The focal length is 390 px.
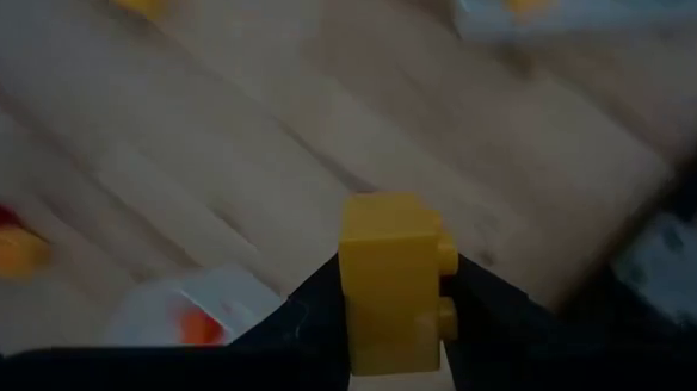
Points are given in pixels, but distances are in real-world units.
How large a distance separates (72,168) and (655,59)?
0.448m

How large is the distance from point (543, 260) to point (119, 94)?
1.149 ft

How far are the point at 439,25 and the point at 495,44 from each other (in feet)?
0.133

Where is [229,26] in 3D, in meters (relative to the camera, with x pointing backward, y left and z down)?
(-0.294, 0.089, -0.127)

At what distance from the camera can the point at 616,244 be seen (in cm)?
26.0

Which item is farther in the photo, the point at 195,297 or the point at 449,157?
the point at 449,157

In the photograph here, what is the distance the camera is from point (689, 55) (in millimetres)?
241

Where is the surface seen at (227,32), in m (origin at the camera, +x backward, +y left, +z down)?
(-0.295, 0.091, -0.123)

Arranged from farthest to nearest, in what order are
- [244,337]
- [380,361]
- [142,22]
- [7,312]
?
[7,312] > [142,22] > [380,361] > [244,337]

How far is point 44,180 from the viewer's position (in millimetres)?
339

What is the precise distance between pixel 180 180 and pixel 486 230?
9.45 inches

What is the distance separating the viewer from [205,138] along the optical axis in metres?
0.307

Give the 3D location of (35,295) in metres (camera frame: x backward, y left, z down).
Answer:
(-0.354, 0.282, 0.090)

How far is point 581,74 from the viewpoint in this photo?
0.254m

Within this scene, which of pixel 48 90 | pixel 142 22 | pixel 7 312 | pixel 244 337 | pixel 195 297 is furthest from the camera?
pixel 7 312

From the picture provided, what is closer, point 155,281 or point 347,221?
point 347,221

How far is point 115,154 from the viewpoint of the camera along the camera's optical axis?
0.323m

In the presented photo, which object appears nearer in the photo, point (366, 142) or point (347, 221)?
point (347, 221)

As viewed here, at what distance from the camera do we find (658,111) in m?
0.247

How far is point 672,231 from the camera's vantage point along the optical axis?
23.0cm

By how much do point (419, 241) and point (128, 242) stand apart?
32.3 centimetres

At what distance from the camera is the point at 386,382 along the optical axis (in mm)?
301

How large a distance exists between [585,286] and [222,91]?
0.990 ft
